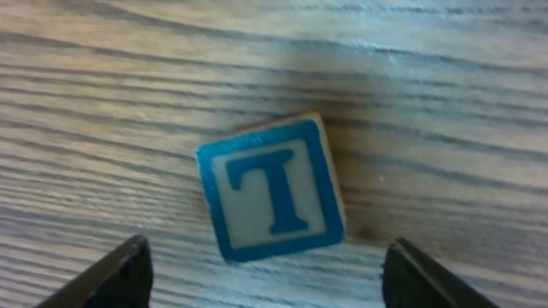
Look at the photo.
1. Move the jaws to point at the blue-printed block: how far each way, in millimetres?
right: 0, then up: 23
